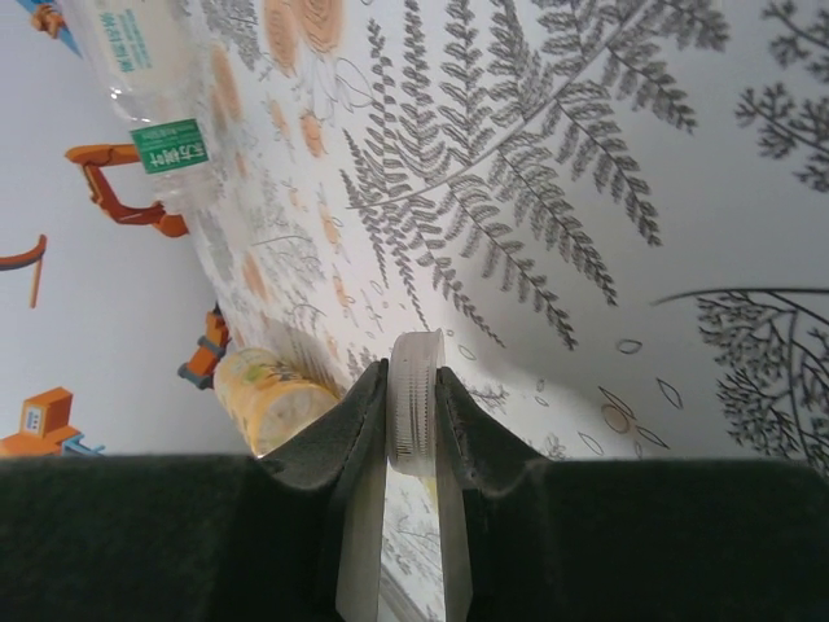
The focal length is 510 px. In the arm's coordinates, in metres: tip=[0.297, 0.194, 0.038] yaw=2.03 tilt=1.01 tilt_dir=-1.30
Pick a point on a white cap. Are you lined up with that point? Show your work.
White cap: at (417, 417)
Going straight down, the gripper lands at: (479, 342)
Error right in the picture ≈ 0.017 m, ignoring height (the point only appears left of the landing spot because of the viewpoint)
Error up in the picture ≈ 0.005 m, ignoring height (the point only appears below the landing spot because of the viewpoint)
Picture right, in the arm's axes = (cos(yaw), sin(yaw)) = (cos(2.03), sin(2.03)) = (-0.443, 0.896)
Picture up, in the arm's axes = (-sin(yaw), cos(yaw)) = (-0.896, -0.443)
Move = error right * picture right + error up * picture up = 0.017 * (-0.443, 0.896) + 0.005 * (-0.896, -0.443) = (-0.012, 0.013) m
New position = tip + move = (0.297, 0.194) + (-0.012, 0.013) = (0.285, 0.207) m
Length of the move = sqrt((-0.012)^2 + 0.013^2) = 0.018 m
Lined up (within 0.02 m)? 0.018 < 0.02, so yes
